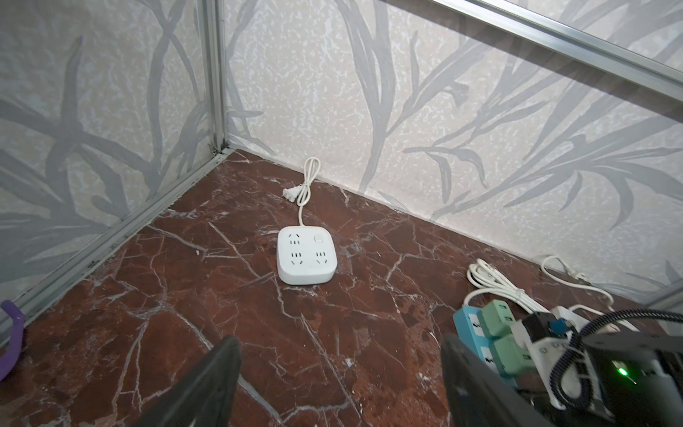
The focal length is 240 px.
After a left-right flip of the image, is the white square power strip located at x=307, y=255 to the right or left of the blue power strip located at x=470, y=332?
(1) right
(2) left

1

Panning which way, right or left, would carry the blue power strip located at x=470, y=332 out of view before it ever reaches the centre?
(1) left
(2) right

1

